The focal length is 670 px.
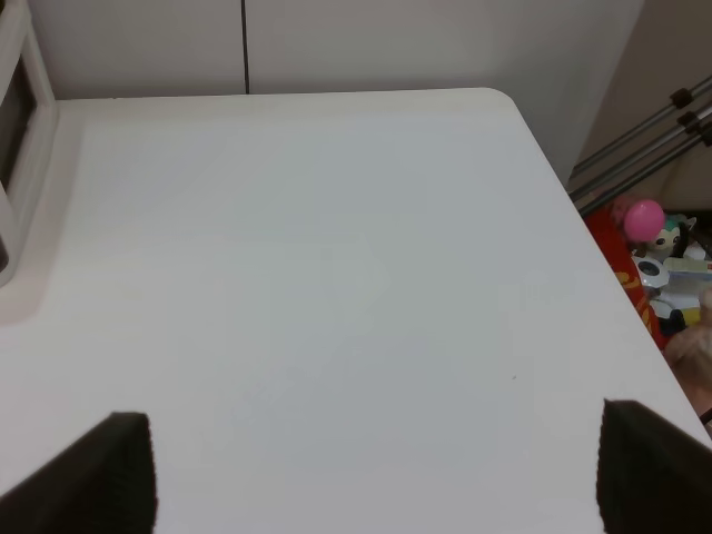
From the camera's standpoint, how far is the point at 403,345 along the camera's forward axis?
456mm

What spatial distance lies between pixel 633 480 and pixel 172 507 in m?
0.318

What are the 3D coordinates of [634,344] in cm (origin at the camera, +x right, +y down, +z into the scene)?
(19.4, 5.0, 46.8)

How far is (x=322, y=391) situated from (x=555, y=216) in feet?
0.846

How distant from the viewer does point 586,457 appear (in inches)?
15.99

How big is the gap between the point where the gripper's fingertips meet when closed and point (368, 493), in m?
0.280

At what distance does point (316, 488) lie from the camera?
0.384m

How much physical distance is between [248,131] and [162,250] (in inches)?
6.40

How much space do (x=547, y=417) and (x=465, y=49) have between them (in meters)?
0.411

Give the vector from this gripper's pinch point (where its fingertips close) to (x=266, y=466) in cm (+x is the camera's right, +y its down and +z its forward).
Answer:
(-5.5, 8.3, 27.1)

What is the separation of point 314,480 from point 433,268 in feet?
0.625

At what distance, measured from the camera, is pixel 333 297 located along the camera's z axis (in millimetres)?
481

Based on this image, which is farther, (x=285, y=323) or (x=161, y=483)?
(x=285, y=323)

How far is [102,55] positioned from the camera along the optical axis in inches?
24.35

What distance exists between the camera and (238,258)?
0.503 meters

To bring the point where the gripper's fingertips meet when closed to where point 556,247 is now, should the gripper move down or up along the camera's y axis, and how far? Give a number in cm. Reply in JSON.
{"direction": "up", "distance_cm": 5.0}

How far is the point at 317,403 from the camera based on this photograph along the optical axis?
42.1 cm

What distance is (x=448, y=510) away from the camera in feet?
1.243

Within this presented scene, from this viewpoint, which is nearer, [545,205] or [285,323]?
[285,323]

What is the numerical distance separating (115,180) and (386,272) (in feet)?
0.784

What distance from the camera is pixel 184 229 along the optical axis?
1.708 ft

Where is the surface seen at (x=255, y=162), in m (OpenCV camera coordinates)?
(-0.085, -0.094, 0.581)

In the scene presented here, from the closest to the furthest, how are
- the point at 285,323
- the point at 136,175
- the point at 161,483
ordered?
the point at 161,483, the point at 285,323, the point at 136,175

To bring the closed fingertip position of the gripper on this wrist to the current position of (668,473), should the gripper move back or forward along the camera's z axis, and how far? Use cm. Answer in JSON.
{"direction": "back", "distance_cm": 2.5}

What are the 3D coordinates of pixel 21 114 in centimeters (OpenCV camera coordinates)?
(-27.1, -12.8, 55.2)

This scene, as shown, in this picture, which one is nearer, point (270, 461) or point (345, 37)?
point (270, 461)

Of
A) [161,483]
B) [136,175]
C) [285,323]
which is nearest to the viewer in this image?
[161,483]
